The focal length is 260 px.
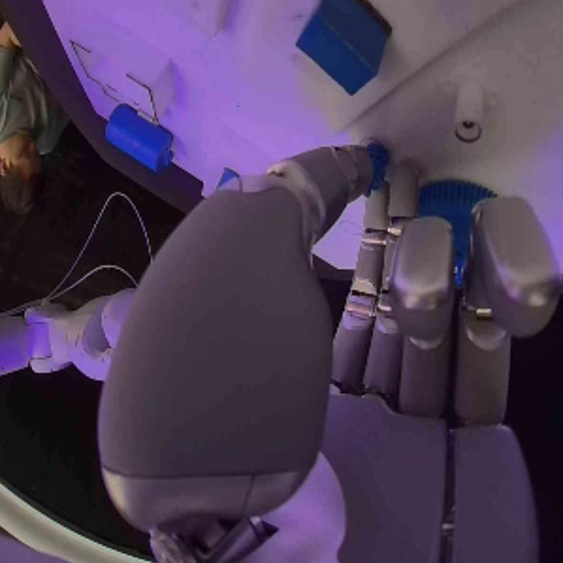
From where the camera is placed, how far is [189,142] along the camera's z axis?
0.665ft

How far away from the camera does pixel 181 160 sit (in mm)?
248

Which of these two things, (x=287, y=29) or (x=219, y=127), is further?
(x=219, y=127)

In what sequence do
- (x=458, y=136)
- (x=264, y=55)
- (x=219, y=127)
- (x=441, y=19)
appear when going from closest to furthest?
(x=441, y=19)
(x=458, y=136)
(x=264, y=55)
(x=219, y=127)

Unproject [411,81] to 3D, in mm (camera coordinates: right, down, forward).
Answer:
(47, -58, 73)

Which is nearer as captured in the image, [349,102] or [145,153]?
[349,102]

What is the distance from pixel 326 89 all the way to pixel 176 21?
7.9 cm

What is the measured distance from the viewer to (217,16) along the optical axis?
74 millimetres

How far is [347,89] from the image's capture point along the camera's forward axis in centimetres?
6.2

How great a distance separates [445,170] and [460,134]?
0.042m

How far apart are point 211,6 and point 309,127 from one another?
67 mm

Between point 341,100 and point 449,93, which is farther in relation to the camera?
point 341,100

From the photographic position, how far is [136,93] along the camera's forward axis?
0.124 meters

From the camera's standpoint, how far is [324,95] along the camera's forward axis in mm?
93

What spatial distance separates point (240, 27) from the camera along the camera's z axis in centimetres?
8.3

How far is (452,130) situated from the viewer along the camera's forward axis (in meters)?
0.082

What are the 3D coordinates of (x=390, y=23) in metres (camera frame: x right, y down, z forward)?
(0.030, -0.059, 0.053)

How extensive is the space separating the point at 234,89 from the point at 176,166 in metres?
0.202

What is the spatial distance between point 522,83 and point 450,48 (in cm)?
2.7

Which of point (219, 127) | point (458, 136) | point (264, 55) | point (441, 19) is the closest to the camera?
point (441, 19)

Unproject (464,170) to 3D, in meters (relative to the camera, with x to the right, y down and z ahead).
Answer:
(0.085, -0.040, 0.094)

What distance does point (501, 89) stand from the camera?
0.176 ft

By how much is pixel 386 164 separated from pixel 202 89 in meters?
0.112
